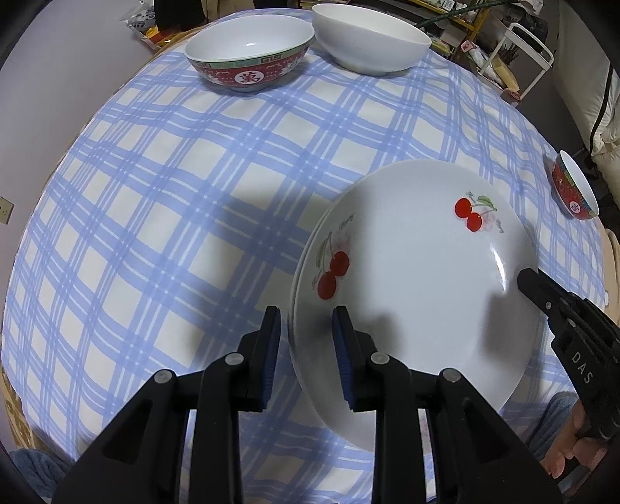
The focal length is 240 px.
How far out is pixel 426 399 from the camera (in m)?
0.063

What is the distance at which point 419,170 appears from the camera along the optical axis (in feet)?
0.431

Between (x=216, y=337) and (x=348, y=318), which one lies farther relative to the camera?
(x=216, y=337)

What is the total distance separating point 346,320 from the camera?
0.339 feet

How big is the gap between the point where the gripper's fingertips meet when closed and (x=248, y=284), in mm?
40

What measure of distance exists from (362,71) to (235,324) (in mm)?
263

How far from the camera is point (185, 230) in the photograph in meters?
0.143

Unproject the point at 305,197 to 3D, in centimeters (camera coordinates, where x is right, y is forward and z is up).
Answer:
(-0.1, 15.7, 3.6)

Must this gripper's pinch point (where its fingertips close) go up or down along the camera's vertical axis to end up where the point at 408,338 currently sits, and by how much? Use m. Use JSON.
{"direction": "down", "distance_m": 0.019}

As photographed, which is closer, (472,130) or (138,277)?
(138,277)

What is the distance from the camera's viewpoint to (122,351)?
119mm

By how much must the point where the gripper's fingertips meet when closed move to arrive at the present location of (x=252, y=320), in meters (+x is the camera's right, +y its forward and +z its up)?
(-0.032, 0.007, -0.006)

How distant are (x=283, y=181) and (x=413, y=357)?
5.66 inches

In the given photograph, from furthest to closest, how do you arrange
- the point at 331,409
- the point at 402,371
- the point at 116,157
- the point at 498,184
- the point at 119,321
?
the point at 498,184
the point at 116,157
the point at 119,321
the point at 331,409
the point at 402,371

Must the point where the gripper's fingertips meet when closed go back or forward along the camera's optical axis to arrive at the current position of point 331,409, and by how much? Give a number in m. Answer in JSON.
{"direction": "back", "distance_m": 0.030}

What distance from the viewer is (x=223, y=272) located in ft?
0.465

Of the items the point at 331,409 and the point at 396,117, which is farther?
the point at 396,117

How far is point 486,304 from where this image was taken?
0.446 feet

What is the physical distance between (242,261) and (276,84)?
16.1 centimetres

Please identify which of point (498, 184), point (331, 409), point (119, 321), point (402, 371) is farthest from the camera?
point (498, 184)

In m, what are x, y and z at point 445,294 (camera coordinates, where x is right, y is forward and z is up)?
(0.093, 0.140, -0.028)

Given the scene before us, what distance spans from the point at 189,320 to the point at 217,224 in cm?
6.4

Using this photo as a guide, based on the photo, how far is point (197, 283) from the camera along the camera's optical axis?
138 millimetres

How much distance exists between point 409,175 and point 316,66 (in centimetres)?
16.6

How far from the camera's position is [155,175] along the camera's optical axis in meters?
0.151

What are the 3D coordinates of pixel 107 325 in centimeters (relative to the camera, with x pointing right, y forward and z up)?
(-14.3, 12.1, -5.3)

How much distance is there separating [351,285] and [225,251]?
0.080 metres
